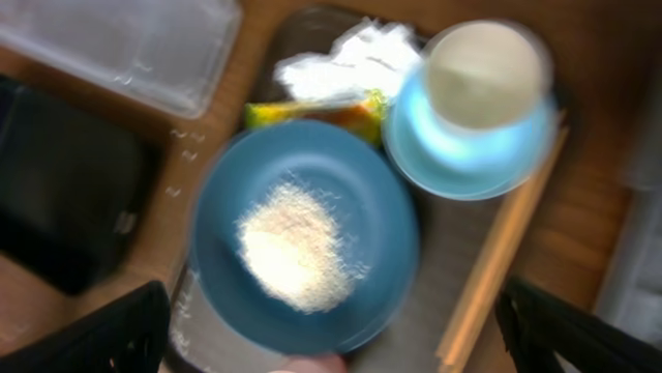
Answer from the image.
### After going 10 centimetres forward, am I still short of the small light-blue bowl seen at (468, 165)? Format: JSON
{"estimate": true}

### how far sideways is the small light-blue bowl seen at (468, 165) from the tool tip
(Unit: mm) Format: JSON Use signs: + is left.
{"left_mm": -125}

